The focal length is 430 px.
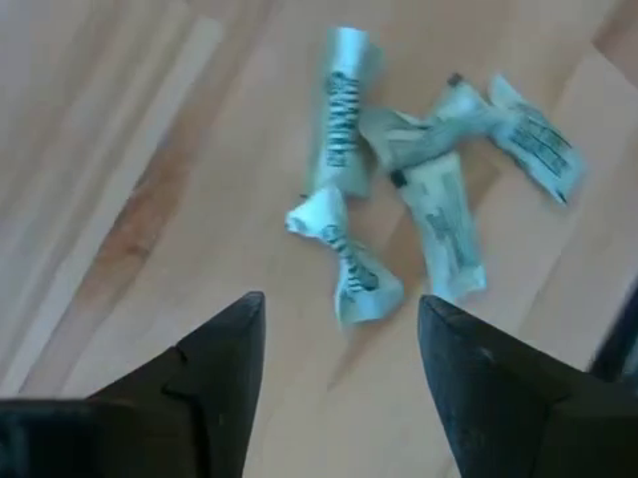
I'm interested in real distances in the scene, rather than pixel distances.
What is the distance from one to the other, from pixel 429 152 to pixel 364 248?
0.046m

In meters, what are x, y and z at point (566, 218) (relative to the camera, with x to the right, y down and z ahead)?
(0.118, -0.010, 0.207)

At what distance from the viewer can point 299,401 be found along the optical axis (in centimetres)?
17.7

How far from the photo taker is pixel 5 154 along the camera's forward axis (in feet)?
0.439

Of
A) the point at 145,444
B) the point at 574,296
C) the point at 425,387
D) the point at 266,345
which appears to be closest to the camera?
the point at 145,444

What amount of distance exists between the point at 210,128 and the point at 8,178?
0.219 feet

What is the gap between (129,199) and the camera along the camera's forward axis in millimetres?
147

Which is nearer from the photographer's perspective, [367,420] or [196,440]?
[196,440]

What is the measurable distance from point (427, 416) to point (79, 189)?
0.568 ft

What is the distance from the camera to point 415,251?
0.183 meters

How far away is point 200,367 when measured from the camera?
67mm

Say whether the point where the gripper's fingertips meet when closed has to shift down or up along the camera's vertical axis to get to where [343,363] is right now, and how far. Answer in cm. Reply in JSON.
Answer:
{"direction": "down", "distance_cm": 3.2}

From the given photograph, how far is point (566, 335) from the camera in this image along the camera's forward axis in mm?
219

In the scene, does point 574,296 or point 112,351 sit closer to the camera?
point 112,351

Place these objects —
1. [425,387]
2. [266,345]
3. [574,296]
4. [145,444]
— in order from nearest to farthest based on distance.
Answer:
[145,444]
[266,345]
[425,387]
[574,296]

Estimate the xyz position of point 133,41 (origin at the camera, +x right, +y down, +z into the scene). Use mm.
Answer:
(-61, -65, 141)

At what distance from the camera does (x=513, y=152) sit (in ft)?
0.611

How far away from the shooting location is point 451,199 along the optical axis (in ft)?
0.579

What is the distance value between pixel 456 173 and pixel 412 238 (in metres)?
0.032

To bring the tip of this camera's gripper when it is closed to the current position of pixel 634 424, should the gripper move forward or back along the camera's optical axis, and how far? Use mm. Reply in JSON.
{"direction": "back", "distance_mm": 61}

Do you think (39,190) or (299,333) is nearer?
(39,190)

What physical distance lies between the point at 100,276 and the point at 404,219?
0.118 m

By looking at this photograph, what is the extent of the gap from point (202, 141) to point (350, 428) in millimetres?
134

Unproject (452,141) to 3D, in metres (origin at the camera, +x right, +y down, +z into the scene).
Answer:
(0.054, -0.039, 0.174)

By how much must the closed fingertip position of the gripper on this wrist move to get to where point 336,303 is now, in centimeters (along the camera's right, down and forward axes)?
(-0.1, 0.5, 6.0)

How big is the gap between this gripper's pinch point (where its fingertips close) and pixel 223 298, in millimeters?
67

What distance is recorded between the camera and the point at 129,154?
14.5cm
